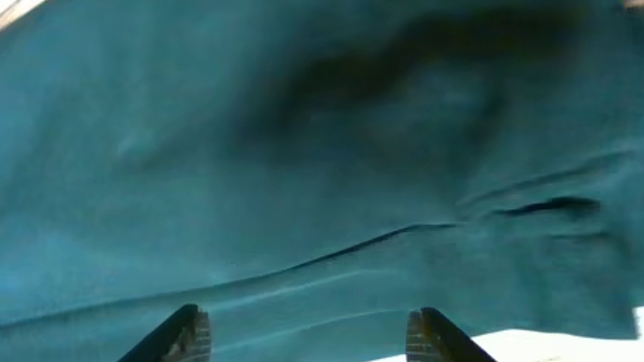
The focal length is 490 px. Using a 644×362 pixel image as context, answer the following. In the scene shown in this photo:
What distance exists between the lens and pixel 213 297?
18.0 cm

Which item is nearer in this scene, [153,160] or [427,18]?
[427,18]

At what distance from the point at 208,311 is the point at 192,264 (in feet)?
0.096

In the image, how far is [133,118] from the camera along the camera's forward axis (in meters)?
0.148

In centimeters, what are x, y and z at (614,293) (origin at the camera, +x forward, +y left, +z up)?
(15.3, -8.9, -3.4)

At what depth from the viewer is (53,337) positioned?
8.22 inches

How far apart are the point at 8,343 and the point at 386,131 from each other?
0.637 feet

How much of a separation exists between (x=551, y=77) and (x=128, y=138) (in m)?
0.124

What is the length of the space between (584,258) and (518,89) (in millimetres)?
59

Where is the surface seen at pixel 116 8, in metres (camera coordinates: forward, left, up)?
(0.131, 0.057, 0.048)

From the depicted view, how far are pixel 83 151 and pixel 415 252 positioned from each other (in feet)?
0.371

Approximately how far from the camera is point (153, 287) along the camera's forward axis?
0.178 metres

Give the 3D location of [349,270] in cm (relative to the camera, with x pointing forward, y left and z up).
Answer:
(16.8, -0.9, -3.0)

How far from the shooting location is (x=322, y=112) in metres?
0.141

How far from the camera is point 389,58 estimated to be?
0.131 m

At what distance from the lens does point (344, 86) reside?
0.449ft

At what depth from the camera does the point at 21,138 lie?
157 mm

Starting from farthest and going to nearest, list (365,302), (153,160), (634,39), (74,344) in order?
(74,344), (365,302), (153,160), (634,39)

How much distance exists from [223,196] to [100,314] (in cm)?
8.8

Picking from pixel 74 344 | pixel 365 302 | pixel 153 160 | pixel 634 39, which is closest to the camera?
pixel 634 39

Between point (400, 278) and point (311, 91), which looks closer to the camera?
point (311, 91)

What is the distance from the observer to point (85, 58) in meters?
0.140

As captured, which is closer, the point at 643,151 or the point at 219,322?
the point at 643,151
